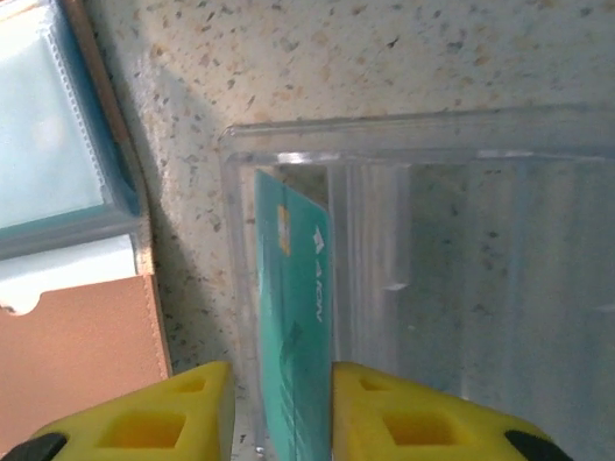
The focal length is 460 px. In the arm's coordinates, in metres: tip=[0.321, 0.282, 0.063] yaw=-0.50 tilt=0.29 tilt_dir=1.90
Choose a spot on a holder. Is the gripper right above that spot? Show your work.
Holder: pixel (41, 374)
Where the gripper would land: (282, 380)
Gap right in the picture ≈ -0.090 m
Gap up in the picture ≈ -0.033 m
Picture right, in the arm's axes = (cos(yaw), sin(yaw)) = (cos(-0.50), sin(-0.50)) = (0.878, -0.479)
Picture up, in the arm's axes = (-sin(yaw), cos(yaw)) = (0.479, 0.878)
Move = gap right · picture right + gap up · picture up = -0.090 · (0.878, -0.479) + (-0.033) · (0.479, 0.878) = (-0.095, 0.014) m
New position = tip + move = (0.321, 0.282) + (-0.095, 0.014) = (0.226, 0.296) m
Length of the move = √((-0.095)² + 0.014²) = 0.096 m
Lined up (within 0.02 m)? 0.096 ≥ 0.02, so no
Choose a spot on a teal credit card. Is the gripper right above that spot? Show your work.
Teal credit card: pixel (296, 317)
Where the gripper would land: (282, 380)
Gap right in the picture ≈ 0.003 m
Gap up in the picture ≈ 0.014 m
Picture right, in the arm's axes = (cos(yaw), sin(yaw)) = (cos(-0.50), sin(-0.50)) = (0.878, -0.479)
Picture up, in the arm's axes = (-sin(yaw), cos(yaw)) = (0.479, 0.878)
Move = gap right · picture right + gap up · picture up = 0.003 · (0.878, -0.479) + 0.014 · (0.479, 0.878) = (0.009, 0.011) m
New position = tip + move = (0.321, 0.282) + (0.009, 0.011) = (0.330, 0.293) m
Length of the move = √(0.009² + 0.011²) = 0.014 m
Lined up (within 0.02 m)? 0.014 < 0.02, so yes
